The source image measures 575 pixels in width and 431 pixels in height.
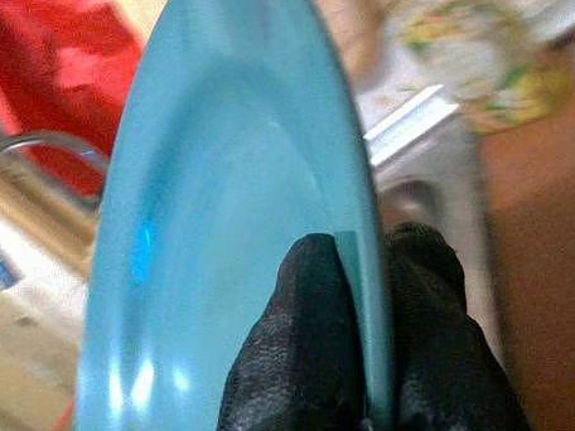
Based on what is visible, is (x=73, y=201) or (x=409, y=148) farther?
(x=73, y=201)

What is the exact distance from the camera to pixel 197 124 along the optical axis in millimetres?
180

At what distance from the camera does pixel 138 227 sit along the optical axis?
222 mm

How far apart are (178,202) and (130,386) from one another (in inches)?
3.32

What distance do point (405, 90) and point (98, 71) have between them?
0.40 meters

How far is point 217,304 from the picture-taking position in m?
0.18

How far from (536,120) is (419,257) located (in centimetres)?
34.2

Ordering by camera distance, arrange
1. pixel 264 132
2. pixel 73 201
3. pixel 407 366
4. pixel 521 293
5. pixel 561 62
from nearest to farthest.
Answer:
pixel 407 366, pixel 264 132, pixel 521 293, pixel 561 62, pixel 73 201

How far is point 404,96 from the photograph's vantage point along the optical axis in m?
0.53

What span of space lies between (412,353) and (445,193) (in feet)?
1.15

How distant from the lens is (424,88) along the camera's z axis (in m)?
0.51

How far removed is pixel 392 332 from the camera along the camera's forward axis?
66mm

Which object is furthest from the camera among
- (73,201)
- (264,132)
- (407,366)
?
(73,201)

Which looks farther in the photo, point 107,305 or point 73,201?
point 73,201

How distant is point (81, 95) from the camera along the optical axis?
68.9 cm

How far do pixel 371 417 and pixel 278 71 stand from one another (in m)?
0.08

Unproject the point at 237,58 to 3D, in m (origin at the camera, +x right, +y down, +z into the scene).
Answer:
(-0.014, -0.044, 0.141)

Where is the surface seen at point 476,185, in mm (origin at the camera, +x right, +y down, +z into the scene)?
(139, -22, 369)

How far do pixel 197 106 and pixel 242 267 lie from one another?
0.193 feet

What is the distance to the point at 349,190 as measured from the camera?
0.242 feet

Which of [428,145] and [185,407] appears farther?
[428,145]

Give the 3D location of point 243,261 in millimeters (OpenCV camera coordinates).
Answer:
(-13, 14, 159)

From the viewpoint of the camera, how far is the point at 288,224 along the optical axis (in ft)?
0.44
